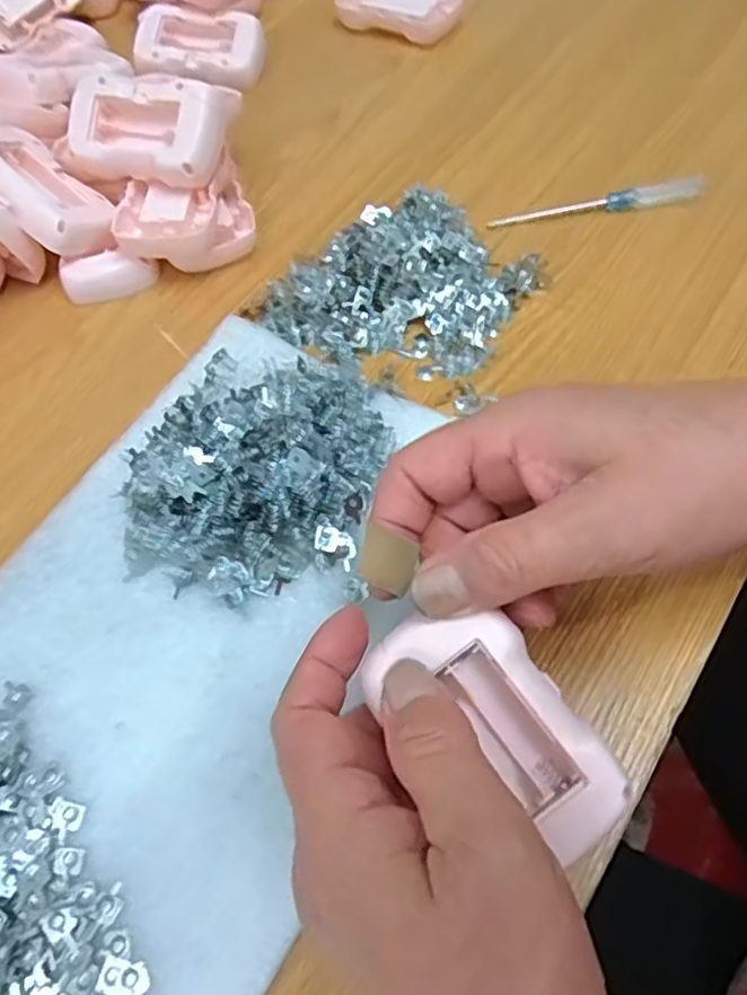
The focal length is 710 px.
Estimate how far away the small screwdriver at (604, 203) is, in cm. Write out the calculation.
Opposite edges: (487, 224), (704, 187)
Actual size across the line of sight ≈ 12.4 cm
Size in the image = √((704 − 487)² + (224 − 187)²) = 220 px
Distance from the camera = focal length × actual size ÷ size in the image = 710 × 12.4 ÷ 220 = 40.0 cm
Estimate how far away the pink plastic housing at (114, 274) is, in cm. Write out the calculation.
Opposite edges: (62, 288), (157, 266)
Actual size across the line of sight ≈ 5.4 cm
Size in the image = √((157 − 62)² + (288 − 266)²) = 98 px
Distance from the camera = focal length × actual size ÷ size in the image = 710 × 5.4 ÷ 98 = 39.1 cm
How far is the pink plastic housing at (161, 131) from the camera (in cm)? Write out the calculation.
Opposite edges: (68, 122), (226, 137)
Actual size across the line of sight ≈ 8.7 cm
Size in the image = √((226 − 68)² + (137 − 122)²) = 159 px
Distance from the camera = focal length × actual size ÷ size in the image = 710 × 8.7 ÷ 159 = 38.8 cm
